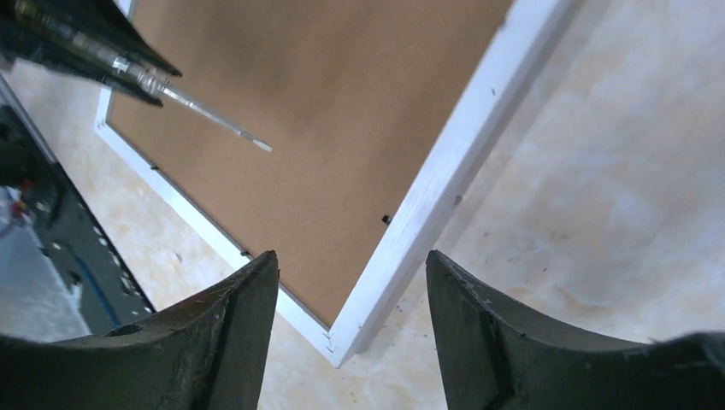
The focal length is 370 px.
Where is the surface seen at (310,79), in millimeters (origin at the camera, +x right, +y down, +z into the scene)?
(-34, -84, 242)

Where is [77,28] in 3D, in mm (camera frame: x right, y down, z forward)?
(-137, -86, 175)

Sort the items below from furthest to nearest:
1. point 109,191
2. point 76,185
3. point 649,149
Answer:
1. point 76,185
2. point 109,191
3. point 649,149

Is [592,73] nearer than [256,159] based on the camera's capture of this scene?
Yes

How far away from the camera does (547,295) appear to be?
7.92 inches

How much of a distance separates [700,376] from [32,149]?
26.02 inches

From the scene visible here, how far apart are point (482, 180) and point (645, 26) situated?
0.336ft

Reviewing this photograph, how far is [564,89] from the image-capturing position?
0.617 feet

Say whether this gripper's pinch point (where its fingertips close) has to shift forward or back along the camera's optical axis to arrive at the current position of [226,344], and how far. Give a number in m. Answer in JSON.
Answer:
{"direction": "back", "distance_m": 0.061}

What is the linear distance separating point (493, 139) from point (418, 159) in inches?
1.72

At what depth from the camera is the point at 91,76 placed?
18.5cm

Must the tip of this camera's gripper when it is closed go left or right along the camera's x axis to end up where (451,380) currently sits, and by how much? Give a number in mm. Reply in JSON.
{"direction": "right", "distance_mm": 30}

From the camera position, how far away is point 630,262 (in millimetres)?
181

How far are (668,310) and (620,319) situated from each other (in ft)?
0.067

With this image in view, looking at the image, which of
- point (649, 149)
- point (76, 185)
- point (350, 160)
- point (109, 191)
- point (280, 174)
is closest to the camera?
point (649, 149)

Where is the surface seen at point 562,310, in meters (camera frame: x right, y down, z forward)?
(0.108, 0.056, 0.198)

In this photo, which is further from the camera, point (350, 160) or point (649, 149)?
point (350, 160)

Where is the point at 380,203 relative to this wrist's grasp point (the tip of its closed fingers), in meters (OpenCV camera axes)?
(0.014, -0.023, 0.075)

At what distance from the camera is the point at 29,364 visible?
4.0 cm

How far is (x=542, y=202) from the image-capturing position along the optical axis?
198 mm

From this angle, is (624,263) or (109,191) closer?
(624,263)

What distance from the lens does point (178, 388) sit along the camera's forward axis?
0.213 ft

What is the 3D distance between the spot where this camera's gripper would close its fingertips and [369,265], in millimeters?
79

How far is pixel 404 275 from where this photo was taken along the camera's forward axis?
242 millimetres

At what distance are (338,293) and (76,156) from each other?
1.343 feet

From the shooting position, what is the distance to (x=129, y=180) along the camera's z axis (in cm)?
39.4

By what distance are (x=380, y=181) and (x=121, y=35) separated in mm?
161
